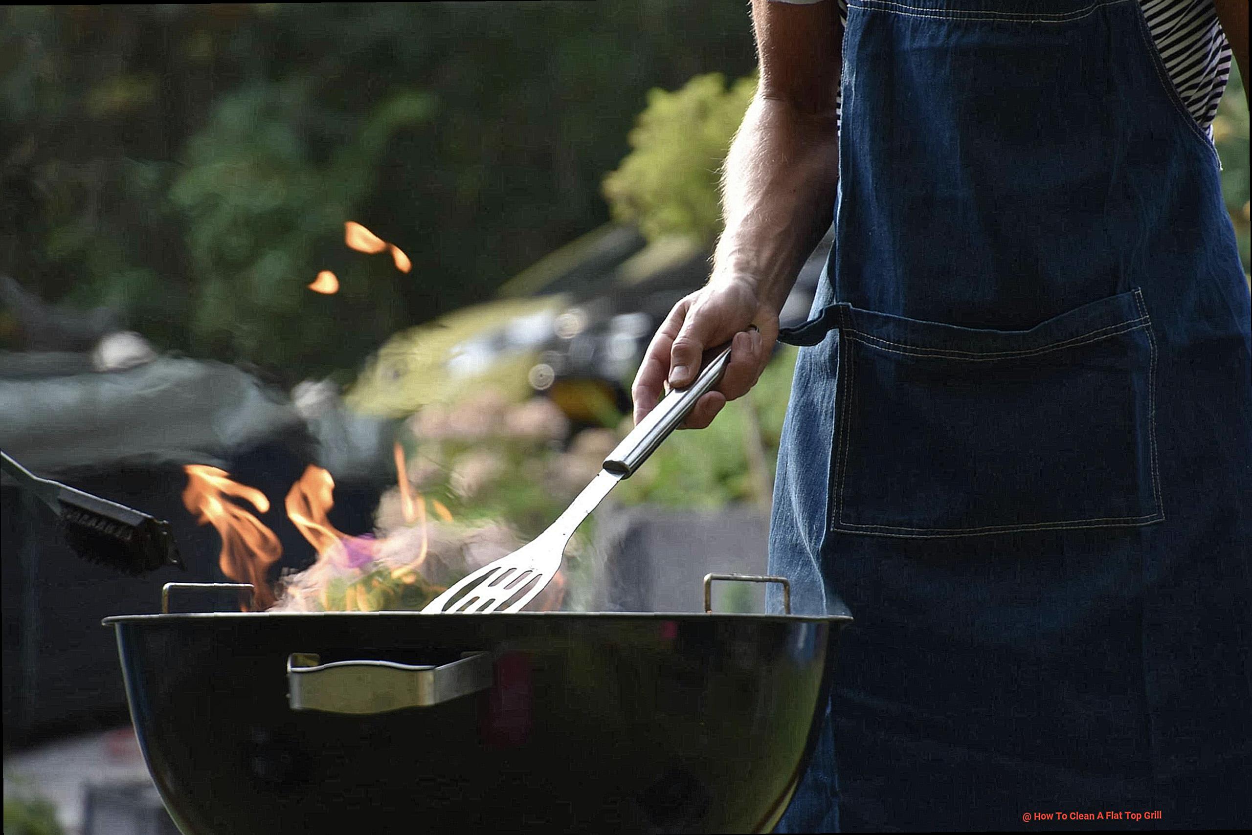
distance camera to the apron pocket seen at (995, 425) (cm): 149
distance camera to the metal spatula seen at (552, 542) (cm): 135
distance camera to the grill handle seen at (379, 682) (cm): 117
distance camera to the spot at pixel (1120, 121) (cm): 150
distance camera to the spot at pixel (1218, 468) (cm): 147
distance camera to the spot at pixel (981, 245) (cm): 150
